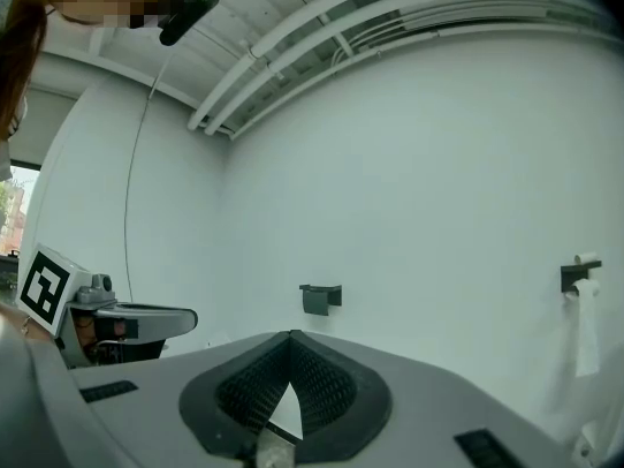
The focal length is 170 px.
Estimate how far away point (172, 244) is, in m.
1.24
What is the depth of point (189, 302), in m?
1.28
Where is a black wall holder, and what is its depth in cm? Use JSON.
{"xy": [318, 299], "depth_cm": 73.9}
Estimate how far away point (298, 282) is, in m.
0.94
